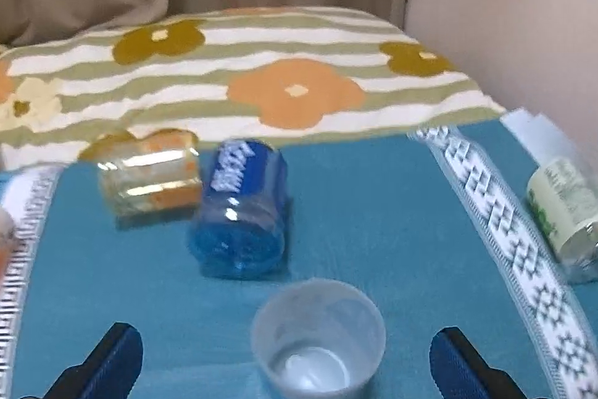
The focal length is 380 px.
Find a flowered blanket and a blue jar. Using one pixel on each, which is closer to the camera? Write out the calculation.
Flowered blanket: at (229, 75), depth ≈ 82.3 cm
Blue jar: at (242, 217), depth ≈ 23.6 cm
Comparison: 23.6 < 82.3
Answer: blue jar
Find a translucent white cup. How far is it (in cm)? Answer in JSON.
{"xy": [319, 352], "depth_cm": 23.1}
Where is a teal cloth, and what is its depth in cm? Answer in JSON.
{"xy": [353, 217], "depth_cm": 31.8}
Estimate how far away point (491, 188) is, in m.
0.35
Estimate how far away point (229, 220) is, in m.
0.23
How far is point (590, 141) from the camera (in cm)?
67.5
